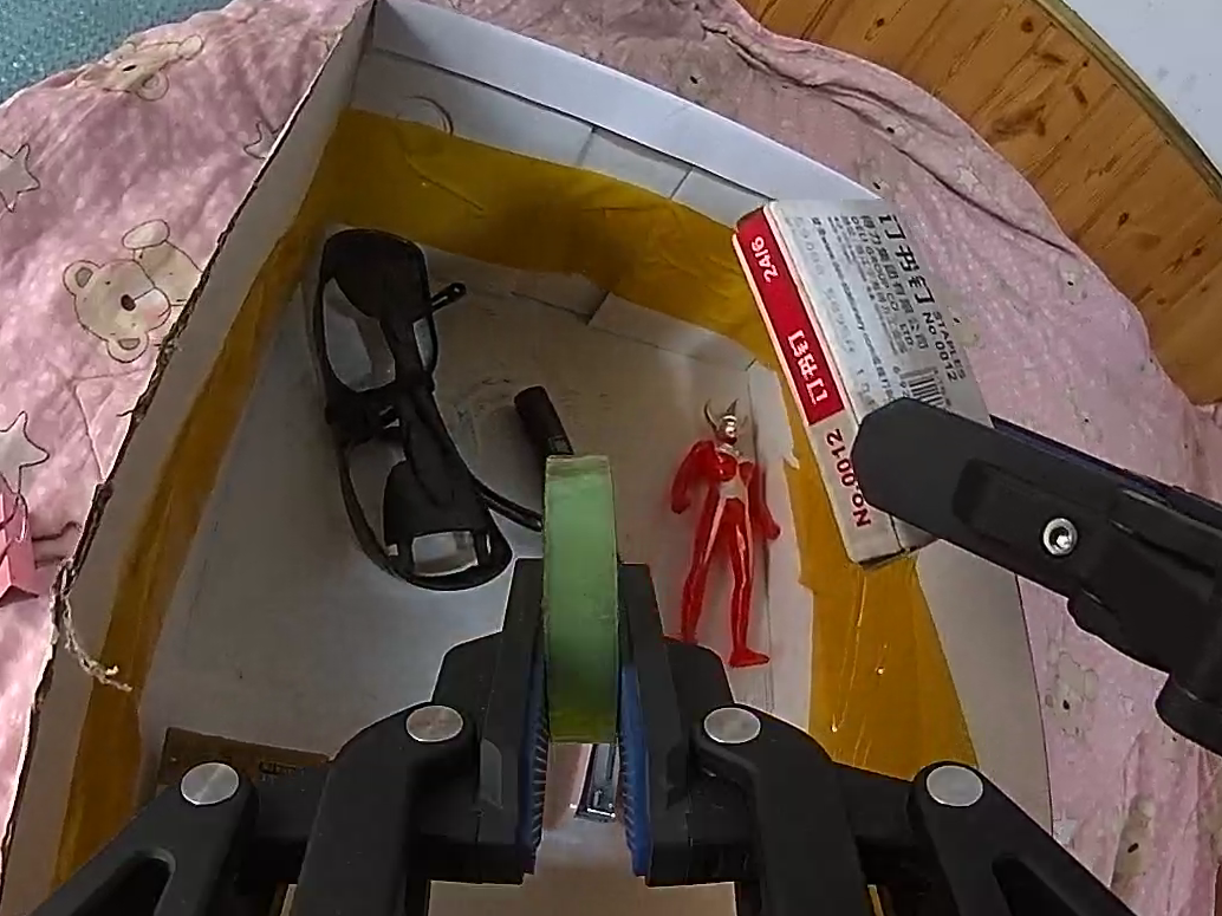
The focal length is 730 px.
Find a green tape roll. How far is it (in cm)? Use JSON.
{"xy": [582, 534], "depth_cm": 10.2}
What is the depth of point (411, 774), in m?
0.070
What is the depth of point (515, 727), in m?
0.080
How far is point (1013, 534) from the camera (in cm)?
9.1
